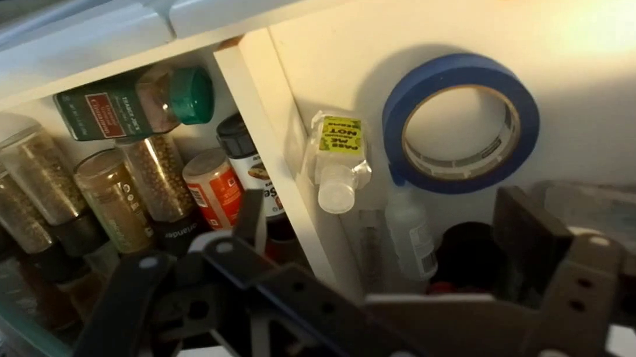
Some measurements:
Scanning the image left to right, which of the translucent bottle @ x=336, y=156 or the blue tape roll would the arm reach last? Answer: the blue tape roll
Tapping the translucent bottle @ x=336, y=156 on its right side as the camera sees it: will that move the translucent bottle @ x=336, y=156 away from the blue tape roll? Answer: yes
